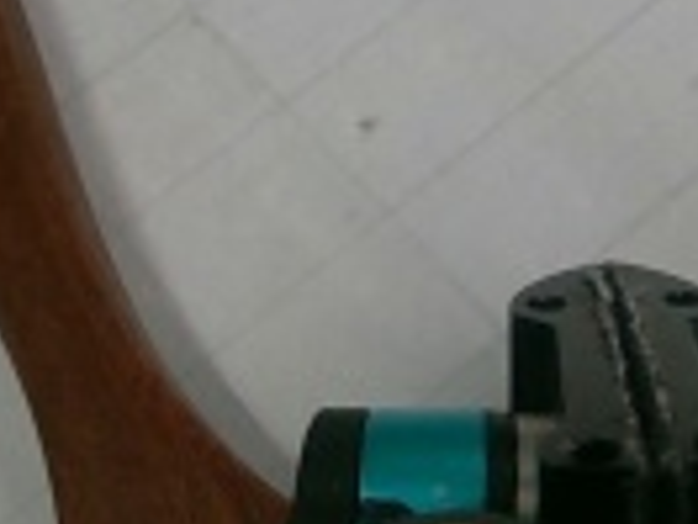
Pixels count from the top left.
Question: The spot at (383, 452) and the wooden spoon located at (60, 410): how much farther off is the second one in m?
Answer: Approximately 0.029 m.

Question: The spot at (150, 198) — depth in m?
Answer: The camera is 0.133 m from the spot at (150, 198).

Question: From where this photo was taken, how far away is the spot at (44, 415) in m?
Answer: The depth is 0.111 m.

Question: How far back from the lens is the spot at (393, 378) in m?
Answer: 0.116 m or so.

